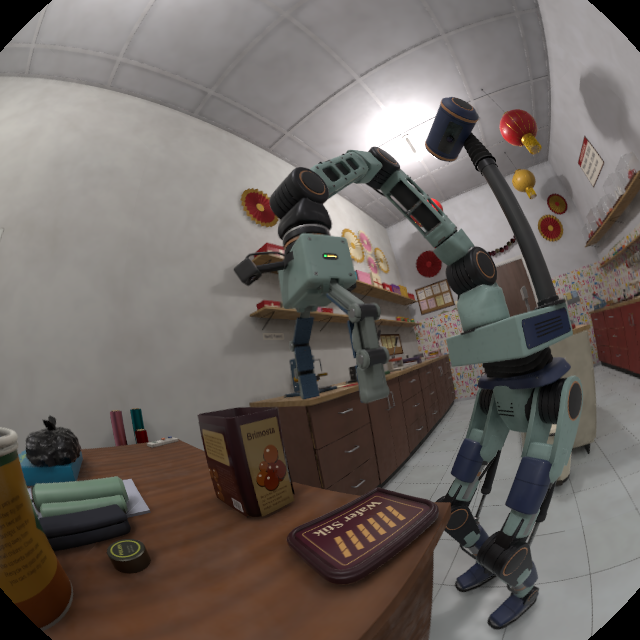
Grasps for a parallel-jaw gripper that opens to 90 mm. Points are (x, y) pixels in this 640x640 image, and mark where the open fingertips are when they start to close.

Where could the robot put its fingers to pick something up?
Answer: [[105, 566], [156, 552]]

